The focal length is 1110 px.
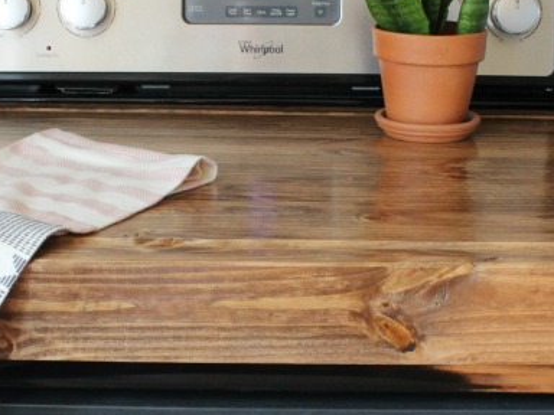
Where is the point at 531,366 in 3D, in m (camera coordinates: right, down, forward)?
(0.18, 0.11, 0.79)

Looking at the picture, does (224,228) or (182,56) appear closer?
(224,228)

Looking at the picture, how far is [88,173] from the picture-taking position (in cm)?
94

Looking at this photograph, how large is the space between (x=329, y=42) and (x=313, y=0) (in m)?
0.05

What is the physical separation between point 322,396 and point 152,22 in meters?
0.58

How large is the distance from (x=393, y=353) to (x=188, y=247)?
0.16m

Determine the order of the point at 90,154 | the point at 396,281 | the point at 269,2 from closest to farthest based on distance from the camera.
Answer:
1. the point at 396,281
2. the point at 90,154
3. the point at 269,2

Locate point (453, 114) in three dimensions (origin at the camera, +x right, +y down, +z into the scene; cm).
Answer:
(17, -9, 109)

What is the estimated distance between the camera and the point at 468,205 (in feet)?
2.91

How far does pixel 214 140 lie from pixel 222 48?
169 millimetres

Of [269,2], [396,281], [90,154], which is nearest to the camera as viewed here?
[396,281]

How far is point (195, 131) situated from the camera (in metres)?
1.14

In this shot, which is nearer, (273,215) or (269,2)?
(273,215)

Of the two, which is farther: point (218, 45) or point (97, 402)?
point (218, 45)

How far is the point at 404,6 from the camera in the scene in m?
1.06

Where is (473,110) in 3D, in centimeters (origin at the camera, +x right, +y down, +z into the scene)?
(22, -11, 127)

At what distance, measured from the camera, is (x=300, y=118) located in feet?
3.97

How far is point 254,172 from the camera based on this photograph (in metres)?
0.98

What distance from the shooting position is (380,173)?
0.98 meters

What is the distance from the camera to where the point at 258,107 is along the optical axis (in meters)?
1.25

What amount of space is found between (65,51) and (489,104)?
0.49 meters

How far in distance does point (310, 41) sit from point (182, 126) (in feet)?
0.59

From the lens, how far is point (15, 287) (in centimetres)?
75
